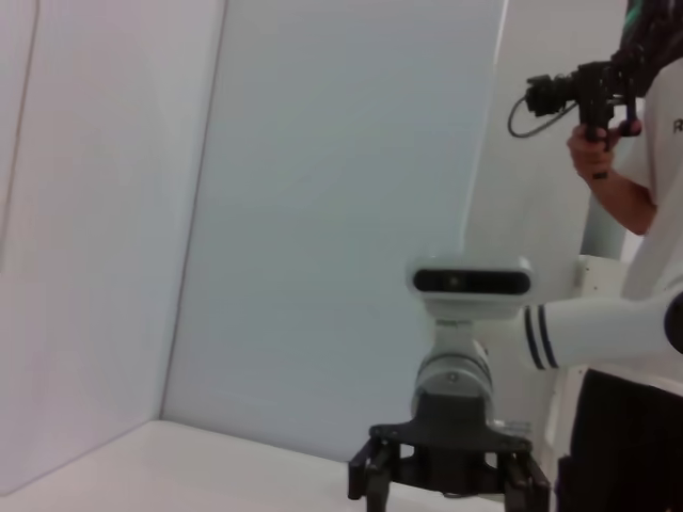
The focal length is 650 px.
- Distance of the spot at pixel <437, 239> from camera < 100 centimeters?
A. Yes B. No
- A. Yes
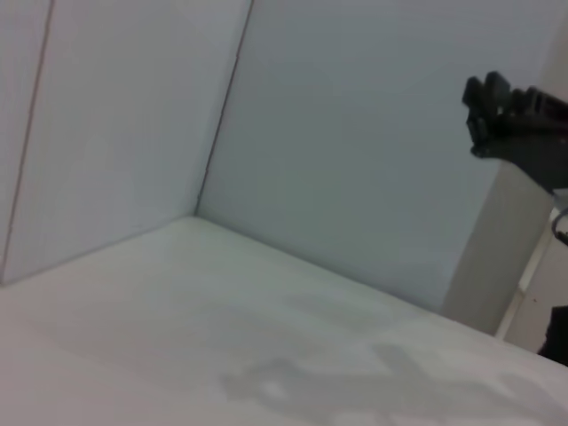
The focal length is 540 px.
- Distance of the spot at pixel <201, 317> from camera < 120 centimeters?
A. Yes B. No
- A. Yes
